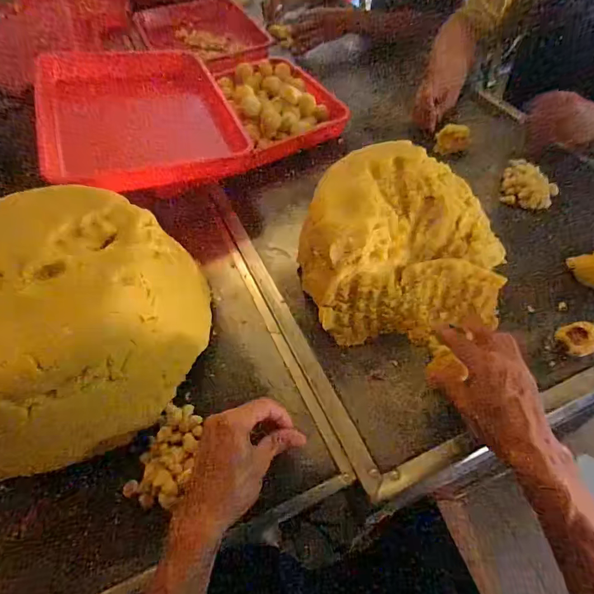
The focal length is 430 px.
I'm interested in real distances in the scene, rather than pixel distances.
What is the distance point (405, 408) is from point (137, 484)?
30.4cm

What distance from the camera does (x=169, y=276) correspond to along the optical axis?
49.8 centimetres

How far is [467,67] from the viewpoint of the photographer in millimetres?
933

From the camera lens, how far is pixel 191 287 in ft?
1.721

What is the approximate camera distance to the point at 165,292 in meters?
0.486

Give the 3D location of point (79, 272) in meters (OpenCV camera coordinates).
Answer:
(-0.232, -0.027, 0.456)

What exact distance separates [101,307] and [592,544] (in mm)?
492

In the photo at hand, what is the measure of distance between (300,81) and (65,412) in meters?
0.777

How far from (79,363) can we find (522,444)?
42.8cm

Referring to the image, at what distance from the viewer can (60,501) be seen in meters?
0.398

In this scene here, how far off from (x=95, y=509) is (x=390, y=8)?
125.3 cm

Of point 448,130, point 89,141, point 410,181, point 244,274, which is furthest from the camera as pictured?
point 89,141

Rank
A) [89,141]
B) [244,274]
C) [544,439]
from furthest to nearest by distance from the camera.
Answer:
[89,141] > [244,274] > [544,439]

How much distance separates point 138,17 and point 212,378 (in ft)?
3.382

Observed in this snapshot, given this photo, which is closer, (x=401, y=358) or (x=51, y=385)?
(x=51, y=385)

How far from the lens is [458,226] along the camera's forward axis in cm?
57.4

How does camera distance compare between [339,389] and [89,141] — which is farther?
[89,141]

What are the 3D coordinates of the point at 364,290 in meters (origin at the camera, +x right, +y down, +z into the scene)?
(0.084, -0.009, 0.535)

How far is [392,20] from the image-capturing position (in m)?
1.119

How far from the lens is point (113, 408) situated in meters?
0.445

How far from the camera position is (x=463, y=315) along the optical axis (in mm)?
546

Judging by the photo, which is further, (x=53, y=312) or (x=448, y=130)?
(x=448, y=130)

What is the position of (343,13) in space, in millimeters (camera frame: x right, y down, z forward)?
(123, -749, 1131)
